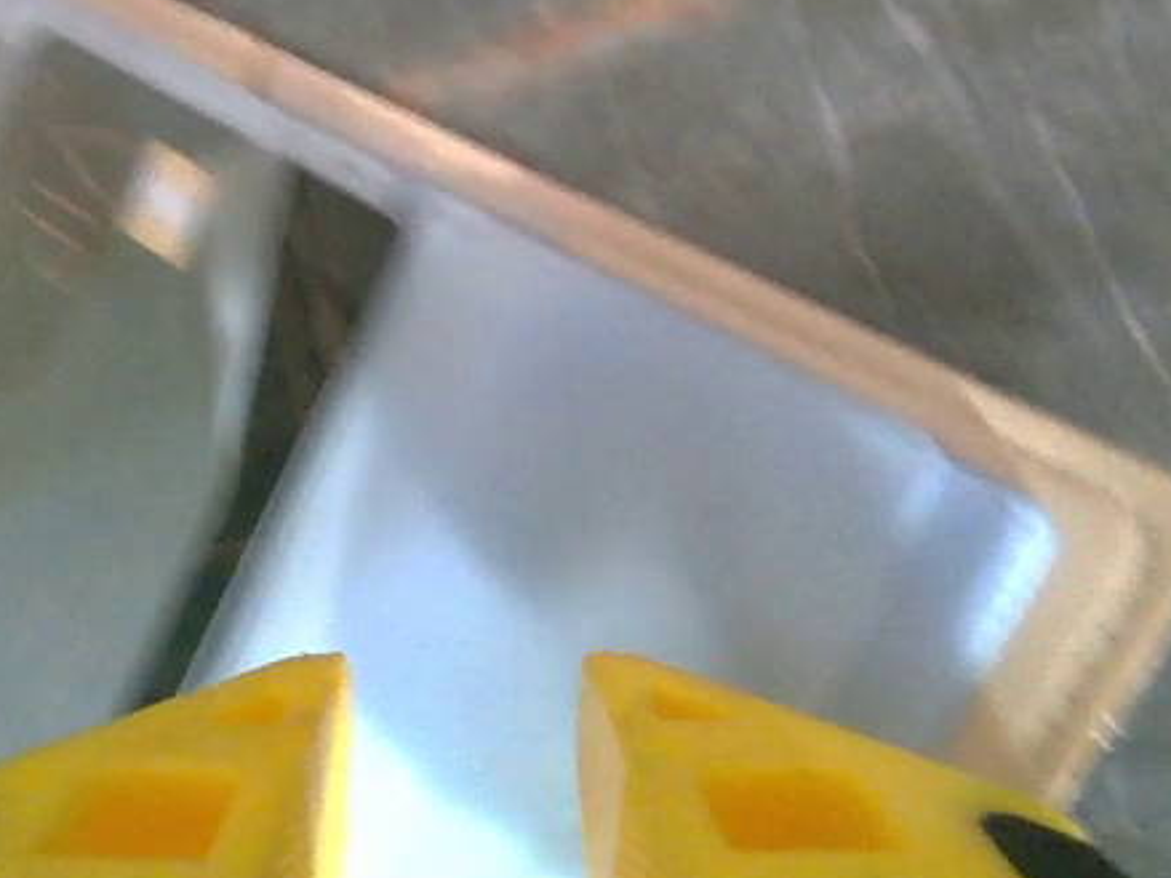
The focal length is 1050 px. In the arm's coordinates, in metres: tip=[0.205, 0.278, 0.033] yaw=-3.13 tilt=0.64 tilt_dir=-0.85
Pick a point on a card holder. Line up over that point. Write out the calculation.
Card holder: at (721, 281)
Going straight down, the gripper lands at: (514, 669)
Error right in the picture ~ 0.019 m
Error up in the picture ~ 0.038 m
Picture right, in the arm's axes = (cos(yaw), sin(yaw)) = (cos(-3.13), sin(-3.13)) = (-1.000, -0.012)
Picture up, in the arm's axes = (-sin(yaw), cos(yaw)) = (0.012, -1.000)
Move = error right * picture right + error up * picture up = 0.019 * (-1.000, -0.012) + 0.038 * (0.012, -1.000) = (-0.019, -0.038) m
Goal = tip + move = (0.205, 0.278) + (-0.019, -0.038) = (0.186, 0.240) m
Length of the move = sqrt((-0.019)**2 + (-0.038)**2) = 0.042 m
Lined up already (within 0.02 m)? 0.042 >= 0.02, so no
